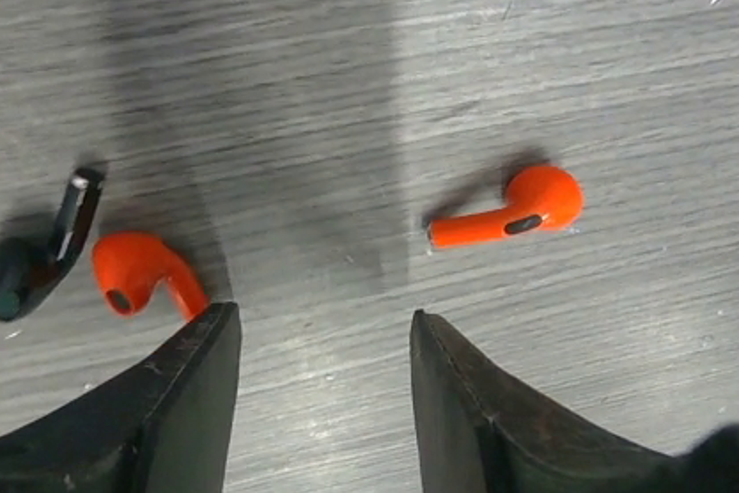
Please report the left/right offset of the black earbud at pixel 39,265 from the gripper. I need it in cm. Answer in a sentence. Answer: Relative to the jaws, the side-to-side position of the black earbud at pixel 39,265 is 5.3 centimetres to the left.
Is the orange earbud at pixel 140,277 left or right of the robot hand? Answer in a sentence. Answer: To line up with the orange earbud at pixel 140,277, the gripper must shift left.
